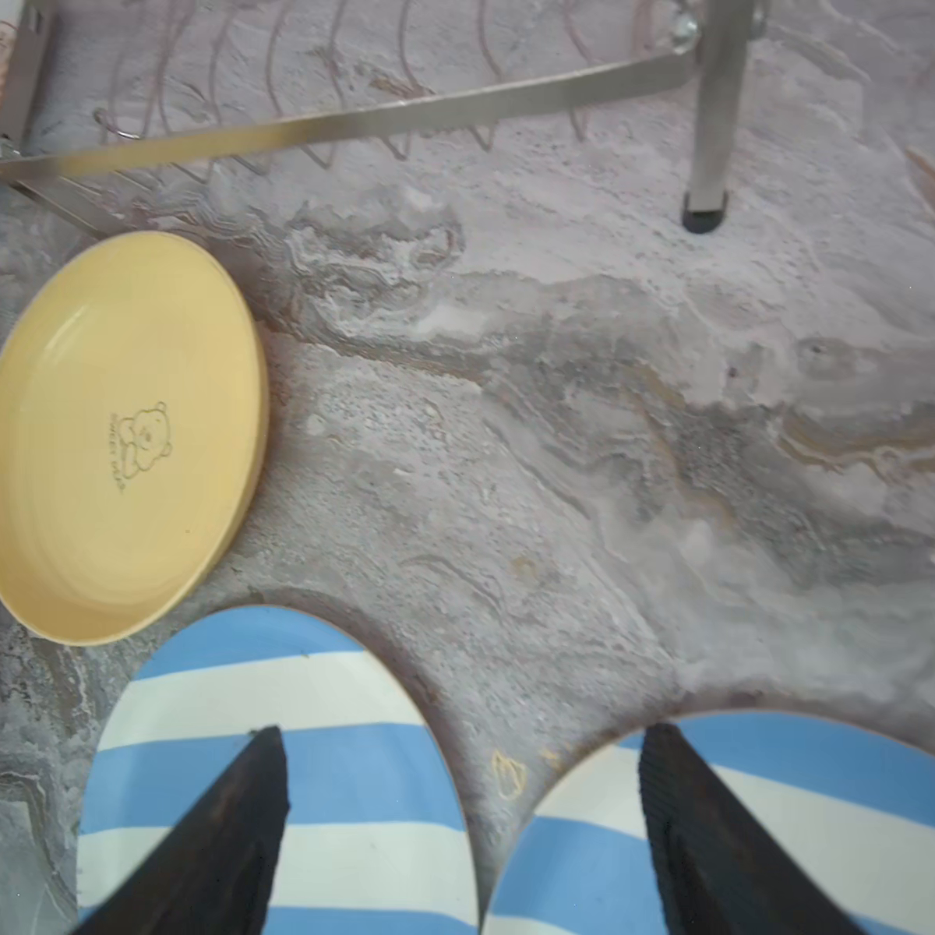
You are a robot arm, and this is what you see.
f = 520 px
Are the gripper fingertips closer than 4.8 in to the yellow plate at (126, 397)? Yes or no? no
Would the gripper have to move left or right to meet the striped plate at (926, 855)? Right, as far as I can tell.
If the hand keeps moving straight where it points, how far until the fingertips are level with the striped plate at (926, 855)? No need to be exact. 3 cm along the approach axis.
